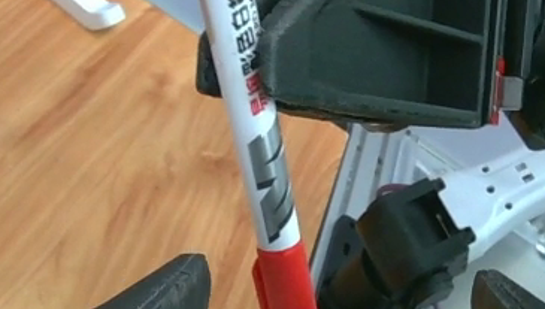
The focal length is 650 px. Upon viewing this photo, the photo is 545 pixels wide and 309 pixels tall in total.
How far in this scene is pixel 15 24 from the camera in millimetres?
604

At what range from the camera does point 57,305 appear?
17.86 inches

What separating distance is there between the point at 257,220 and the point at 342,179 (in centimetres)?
55.8

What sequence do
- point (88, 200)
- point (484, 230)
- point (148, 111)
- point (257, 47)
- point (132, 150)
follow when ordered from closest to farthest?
1. point (257, 47)
2. point (484, 230)
3. point (88, 200)
4. point (132, 150)
5. point (148, 111)

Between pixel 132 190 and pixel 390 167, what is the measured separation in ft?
1.06

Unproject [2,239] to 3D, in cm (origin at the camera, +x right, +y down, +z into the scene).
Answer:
(-18.6, 6.0, 46.5)

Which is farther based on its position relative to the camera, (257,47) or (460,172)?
(460,172)

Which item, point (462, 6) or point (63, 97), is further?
point (63, 97)

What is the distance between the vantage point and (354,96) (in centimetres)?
14.7

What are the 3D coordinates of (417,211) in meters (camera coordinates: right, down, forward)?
(0.111, 0.044, 0.484)

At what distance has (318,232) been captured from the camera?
0.63m

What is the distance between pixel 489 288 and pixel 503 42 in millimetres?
94

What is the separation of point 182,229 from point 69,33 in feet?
0.73

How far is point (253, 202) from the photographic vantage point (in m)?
0.14

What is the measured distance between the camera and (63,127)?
1.822 feet

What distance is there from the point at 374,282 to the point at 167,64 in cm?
31.1

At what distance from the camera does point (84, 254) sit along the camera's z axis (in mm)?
488

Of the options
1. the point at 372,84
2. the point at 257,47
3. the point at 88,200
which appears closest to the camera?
the point at 257,47

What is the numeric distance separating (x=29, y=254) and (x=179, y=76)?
0.26 meters

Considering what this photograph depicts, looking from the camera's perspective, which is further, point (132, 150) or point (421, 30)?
point (132, 150)

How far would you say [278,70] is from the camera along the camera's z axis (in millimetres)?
127

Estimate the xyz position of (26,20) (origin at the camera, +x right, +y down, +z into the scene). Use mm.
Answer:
(-220, -120, 613)

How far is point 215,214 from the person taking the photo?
0.58 m
